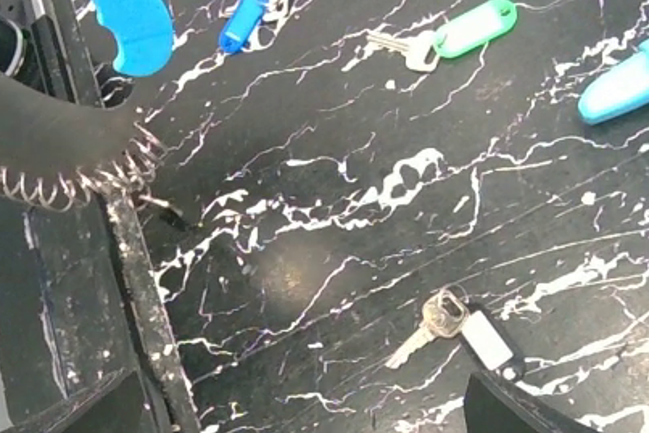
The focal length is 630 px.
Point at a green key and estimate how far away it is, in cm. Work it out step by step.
Location: (491, 18)
Endpoints: (434, 49), (516, 8)
Apparent size = sqrt((516 - 434)**2 + (49 - 8)**2) = 92 px
True size ~ 5.0 cm
Depth = focal length * true size / apparent size = 630 * 5.0 / 92 = 34.2 cm
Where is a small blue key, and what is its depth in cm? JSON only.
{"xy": [252, 7], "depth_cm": 43.6}
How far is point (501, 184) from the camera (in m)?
0.341
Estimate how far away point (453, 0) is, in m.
0.375
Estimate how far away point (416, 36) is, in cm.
38.0
